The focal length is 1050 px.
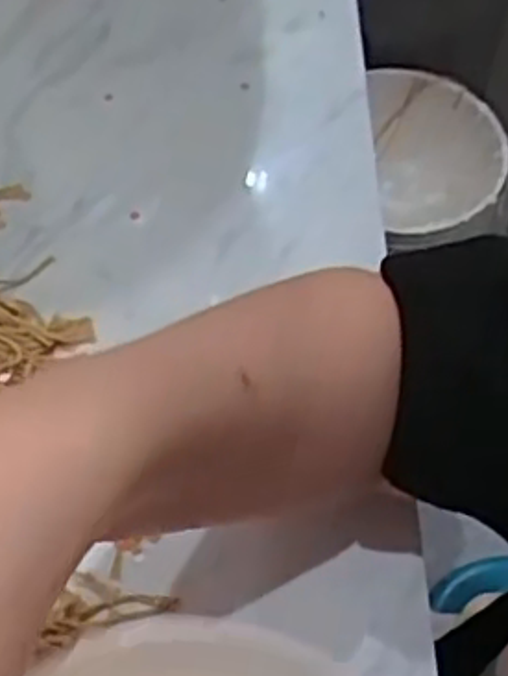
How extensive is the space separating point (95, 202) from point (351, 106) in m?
0.150

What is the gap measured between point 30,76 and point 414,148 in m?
0.350

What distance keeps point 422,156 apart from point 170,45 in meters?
0.298

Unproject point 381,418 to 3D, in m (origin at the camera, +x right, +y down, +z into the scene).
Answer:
(0.046, 0.029, 0.377)

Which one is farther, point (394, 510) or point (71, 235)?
point (71, 235)

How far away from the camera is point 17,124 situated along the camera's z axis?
0.566 meters

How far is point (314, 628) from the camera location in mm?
423

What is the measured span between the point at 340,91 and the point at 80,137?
5.63 inches

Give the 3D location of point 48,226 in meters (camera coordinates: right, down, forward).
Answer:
(-0.104, -0.056, 0.531)

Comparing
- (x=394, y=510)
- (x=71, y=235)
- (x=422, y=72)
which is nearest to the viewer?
(x=394, y=510)

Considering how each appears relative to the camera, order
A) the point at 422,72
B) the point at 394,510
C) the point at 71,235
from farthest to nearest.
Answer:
the point at 422,72
the point at 71,235
the point at 394,510

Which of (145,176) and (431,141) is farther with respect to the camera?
(431,141)

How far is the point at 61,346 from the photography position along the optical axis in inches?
19.28

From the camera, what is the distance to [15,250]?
0.524m

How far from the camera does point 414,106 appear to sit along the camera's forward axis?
0.833 metres

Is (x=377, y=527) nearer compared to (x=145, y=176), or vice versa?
(x=377, y=527)

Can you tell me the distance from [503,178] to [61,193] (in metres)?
0.372

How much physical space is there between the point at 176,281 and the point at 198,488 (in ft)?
0.773

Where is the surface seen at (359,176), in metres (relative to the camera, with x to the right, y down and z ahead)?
(0.055, -0.084, 0.560)

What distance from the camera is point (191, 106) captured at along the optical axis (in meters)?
0.584

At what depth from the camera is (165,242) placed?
1.749 feet

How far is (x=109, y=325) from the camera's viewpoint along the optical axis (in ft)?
1.695

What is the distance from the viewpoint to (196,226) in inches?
21.23
